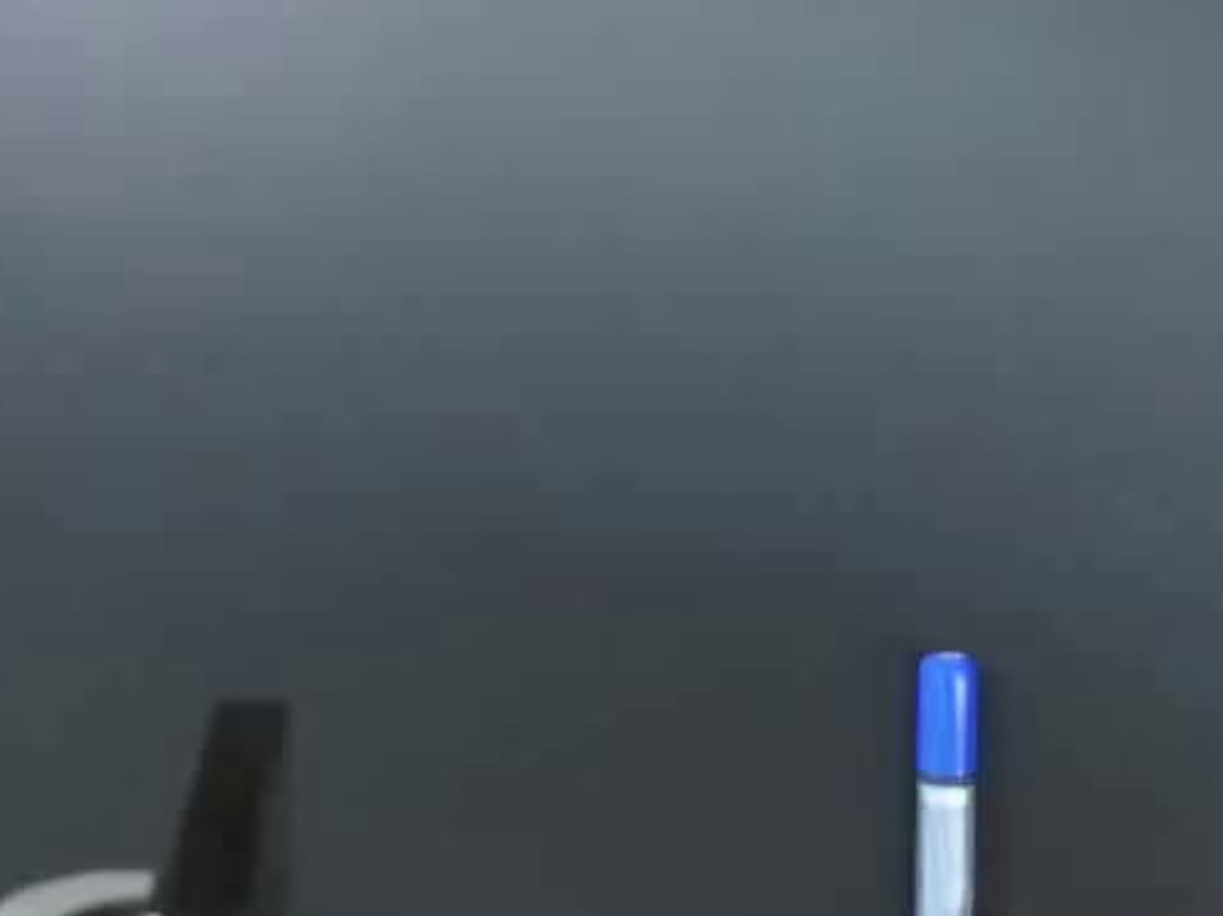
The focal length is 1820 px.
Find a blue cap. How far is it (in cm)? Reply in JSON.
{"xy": [942, 679], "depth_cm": 55.7}
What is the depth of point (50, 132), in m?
0.603
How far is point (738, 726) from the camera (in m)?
0.586
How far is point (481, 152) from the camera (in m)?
0.573
